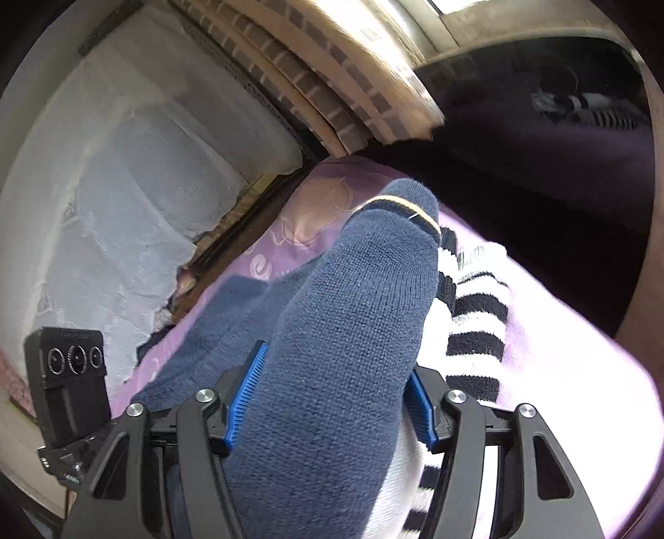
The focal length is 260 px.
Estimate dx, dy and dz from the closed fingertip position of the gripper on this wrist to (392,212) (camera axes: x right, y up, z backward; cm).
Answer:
(3.0, 7.4, -0.6)

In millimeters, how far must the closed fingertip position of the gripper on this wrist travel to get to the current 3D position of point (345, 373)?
43

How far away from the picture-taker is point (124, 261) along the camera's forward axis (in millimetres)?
644

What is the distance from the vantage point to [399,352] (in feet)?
0.32

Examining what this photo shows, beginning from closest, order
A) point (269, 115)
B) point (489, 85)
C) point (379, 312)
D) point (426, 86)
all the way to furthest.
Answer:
point (379, 312) → point (489, 85) → point (426, 86) → point (269, 115)

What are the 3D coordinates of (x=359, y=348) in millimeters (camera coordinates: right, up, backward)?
(9, -25, -92)

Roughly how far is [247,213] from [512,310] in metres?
0.73

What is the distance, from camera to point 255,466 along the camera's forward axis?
2.62 inches

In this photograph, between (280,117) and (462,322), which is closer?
(462,322)

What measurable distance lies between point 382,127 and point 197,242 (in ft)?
2.04

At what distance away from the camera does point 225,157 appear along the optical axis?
65.5 centimetres

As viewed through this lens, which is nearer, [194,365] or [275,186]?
[194,365]

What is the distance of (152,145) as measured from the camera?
541 millimetres

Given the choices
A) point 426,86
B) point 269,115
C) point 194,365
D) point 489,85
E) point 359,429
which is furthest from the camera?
point 269,115

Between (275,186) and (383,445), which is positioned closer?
(383,445)

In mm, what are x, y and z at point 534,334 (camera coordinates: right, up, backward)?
(143, -39, -141)

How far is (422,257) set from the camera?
0.13 m

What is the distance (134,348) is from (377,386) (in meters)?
1.10

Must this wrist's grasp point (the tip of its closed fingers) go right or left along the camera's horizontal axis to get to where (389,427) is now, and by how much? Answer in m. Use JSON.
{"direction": "right", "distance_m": 0.019}

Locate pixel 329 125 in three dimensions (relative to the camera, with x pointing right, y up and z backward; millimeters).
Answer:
(-11, 270, -390)

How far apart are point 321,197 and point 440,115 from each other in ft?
0.88

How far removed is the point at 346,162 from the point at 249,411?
1.633 ft

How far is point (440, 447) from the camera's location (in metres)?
0.06

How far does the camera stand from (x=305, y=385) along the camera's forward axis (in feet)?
0.28

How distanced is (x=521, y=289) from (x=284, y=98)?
1.488ft

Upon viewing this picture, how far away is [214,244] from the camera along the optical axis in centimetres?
72.9

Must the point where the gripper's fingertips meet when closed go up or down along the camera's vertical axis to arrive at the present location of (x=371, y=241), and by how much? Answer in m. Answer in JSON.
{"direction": "up", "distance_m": 0.055}
